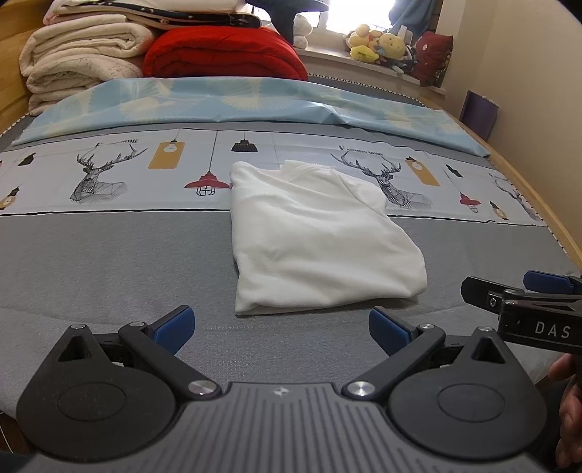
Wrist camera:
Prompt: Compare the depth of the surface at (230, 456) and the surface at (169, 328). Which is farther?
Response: The surface at (169, 328).

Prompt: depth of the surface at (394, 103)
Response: Approximately 92.8cm.

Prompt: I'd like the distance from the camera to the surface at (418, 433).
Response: Approximately 4.1cm.

